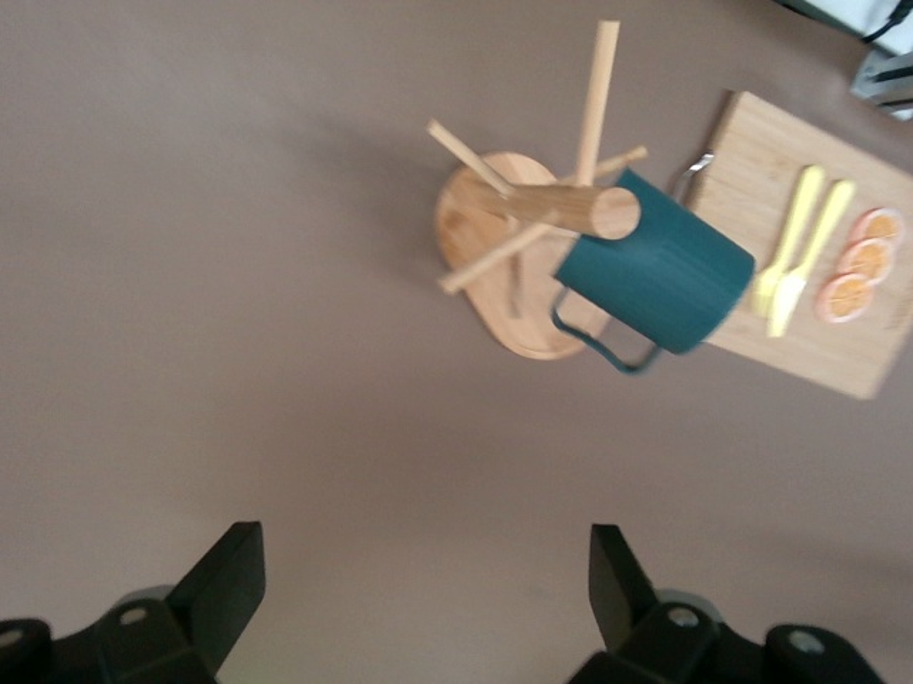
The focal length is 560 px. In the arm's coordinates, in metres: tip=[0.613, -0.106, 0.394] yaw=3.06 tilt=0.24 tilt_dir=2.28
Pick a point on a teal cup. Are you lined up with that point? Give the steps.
Teal cup: pixel (671, 278)
Going straight down, the gripper lands at: (379, 311)
Offset right in the picture: about 0.152 m
Offset up in the picture: about 0.061 m
Picture right, in the arm's axes = (cos(yaw), sin(yaw)) = (cos(3.06), sin(3.06)) = (-0.997, 0.082)
Picture up, in the arm's axes = (-sin(yaw), cos(yaw)) = (-0.082, -0.997)
Move = offset right * picture right + offset up * picture up = 0.152 * (-0.997, 0.082) + 0.061 * (-0.082, -0.997) = (-0.157, -0.048) m
New position = tip + move = (0.613, -0.106) + (-0.157, -0.048) = (0.456, -0.154) m
Distance to move = sqrt((-0.157)^2 + (-0.048)^2) = 0.164 m
Lined up (within 0.02 m)? 0.164 >= 0.02, so no
